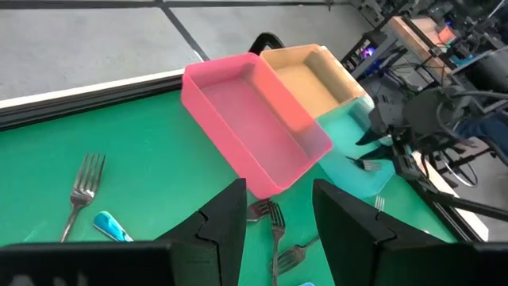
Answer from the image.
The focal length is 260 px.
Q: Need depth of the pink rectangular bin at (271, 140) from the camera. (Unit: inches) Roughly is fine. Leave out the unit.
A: 20
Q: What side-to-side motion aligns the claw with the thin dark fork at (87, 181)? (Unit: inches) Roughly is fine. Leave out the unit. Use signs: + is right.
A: -9
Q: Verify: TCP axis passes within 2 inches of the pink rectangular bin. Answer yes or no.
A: no
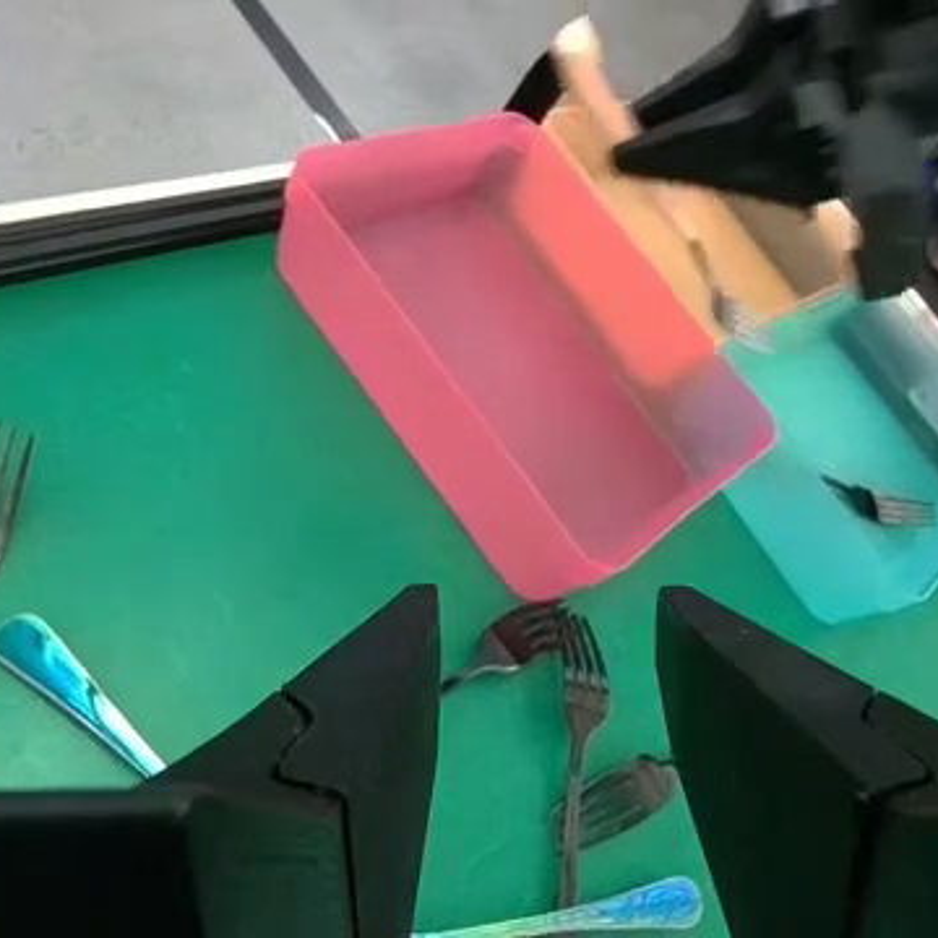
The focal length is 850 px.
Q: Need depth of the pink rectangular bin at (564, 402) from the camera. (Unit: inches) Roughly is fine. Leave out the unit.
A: 20
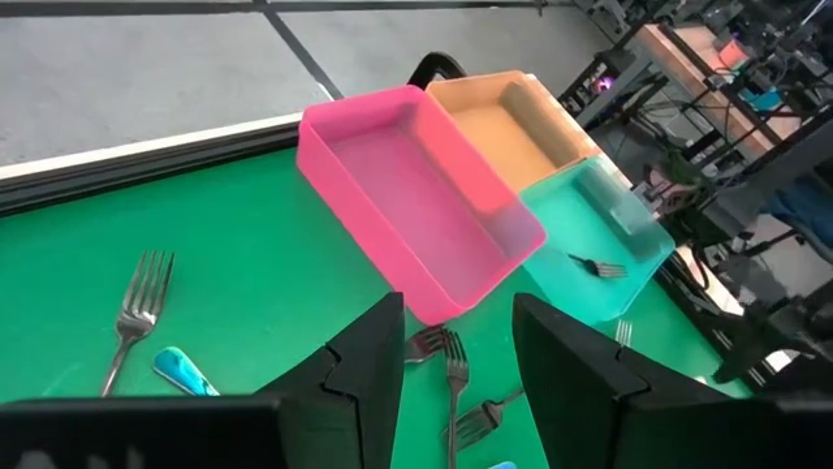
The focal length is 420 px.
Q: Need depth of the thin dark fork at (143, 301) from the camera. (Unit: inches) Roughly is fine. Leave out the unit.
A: 12
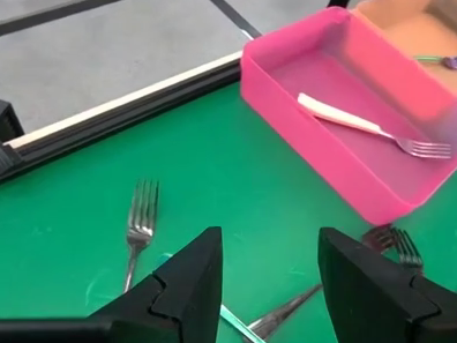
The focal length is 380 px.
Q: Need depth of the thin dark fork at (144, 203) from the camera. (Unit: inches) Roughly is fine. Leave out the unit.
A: 14
